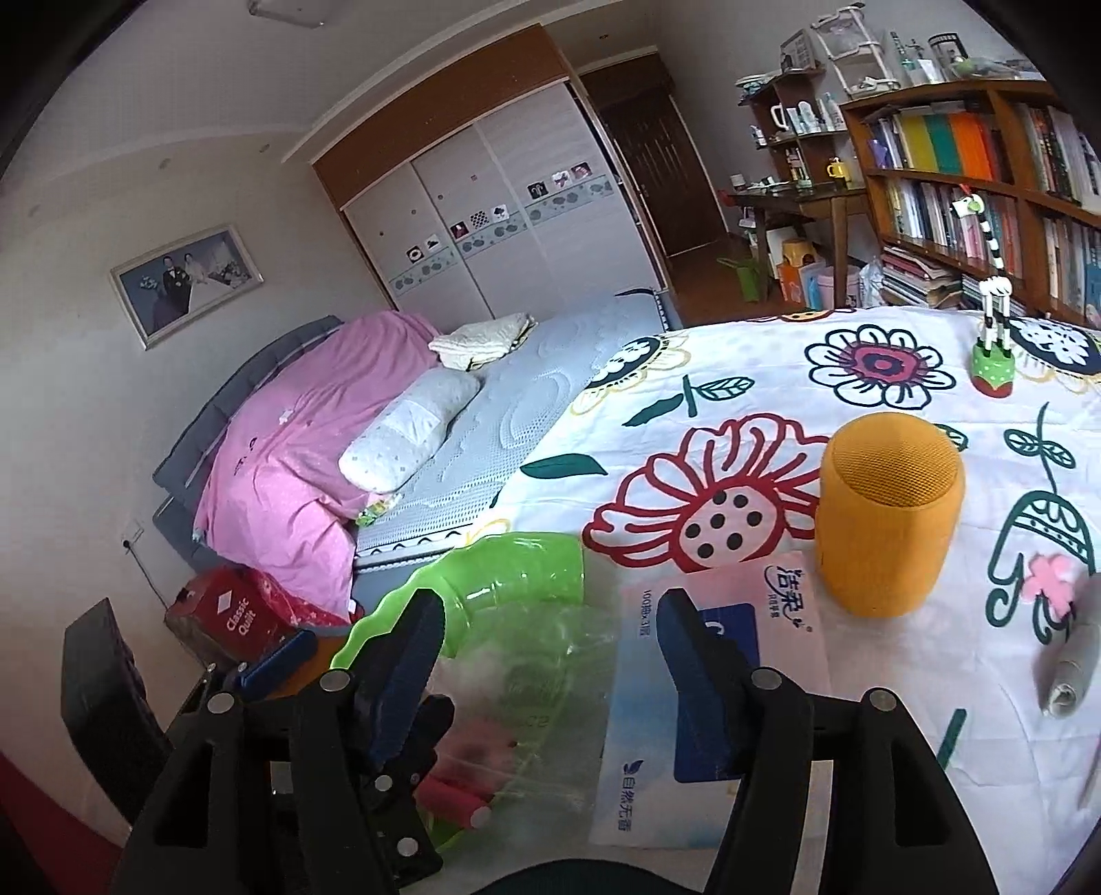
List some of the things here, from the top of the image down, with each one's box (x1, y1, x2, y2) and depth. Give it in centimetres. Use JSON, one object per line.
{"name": "clear plastic bag", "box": [859, 256, 886, 308], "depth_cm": 115.2}
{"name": "bed", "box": [153, 290, 679, 602], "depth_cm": 155.1}
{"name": "pink blanket", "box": [195, 311, 438, 619], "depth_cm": 113.3}
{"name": "white pillow", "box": [339, 368, 480, 494], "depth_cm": 143.1}
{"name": "orange cylindrical speaker", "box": [815, 412, 965, 617], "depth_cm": 12.5}
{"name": "pink flower", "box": [582, 413, 828, 571], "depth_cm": 27.0}
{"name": "green plastic basket", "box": [330, 533, 584, 669], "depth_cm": 26.9}
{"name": "red cardboard box", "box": [165, 567, 295, 667], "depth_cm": 121.9}
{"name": "clear plastic bag", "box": [418, 602, 617, 830], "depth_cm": 18.5}

